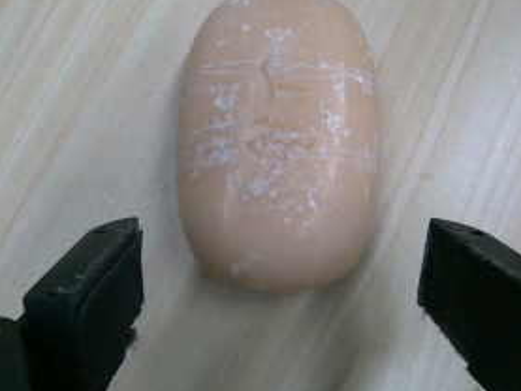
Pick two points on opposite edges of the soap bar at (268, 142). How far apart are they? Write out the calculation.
Physical span ≈ 5.5 cm
Edge pixels: (177, 142), (377, 142)
Span in pixels = 377 - 177 = 200 px
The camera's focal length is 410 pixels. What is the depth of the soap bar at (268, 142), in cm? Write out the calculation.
Depth = focal length · physical span / span in pixels = 410 · 5.5 / 200 = 11.3 cm
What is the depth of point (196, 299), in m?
0.13
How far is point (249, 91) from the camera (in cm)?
11.0
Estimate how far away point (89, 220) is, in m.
0.13
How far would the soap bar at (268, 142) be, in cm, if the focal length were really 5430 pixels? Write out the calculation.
Depth = focal length · physical span / span in pixels = 5430 · 5.5 / 200 = 149.3 cm
